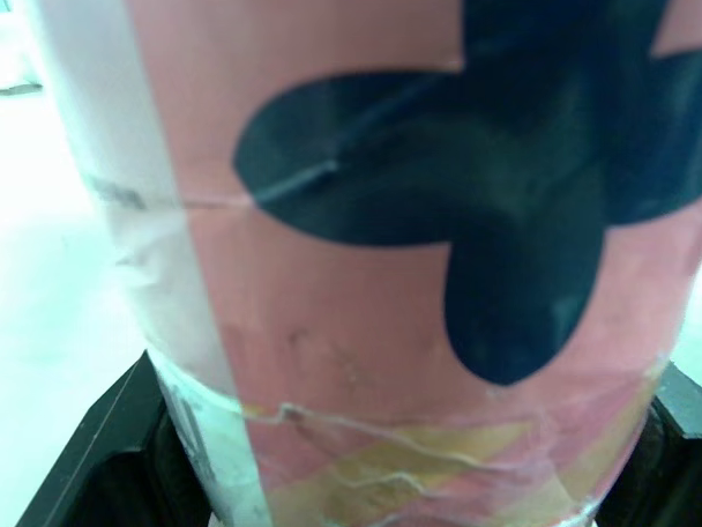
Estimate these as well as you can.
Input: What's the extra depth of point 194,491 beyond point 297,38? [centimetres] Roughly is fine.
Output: 3 centimeters
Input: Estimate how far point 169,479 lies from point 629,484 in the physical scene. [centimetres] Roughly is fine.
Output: 7 centimeters
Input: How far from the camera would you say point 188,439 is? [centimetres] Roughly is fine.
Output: 6 centimeters
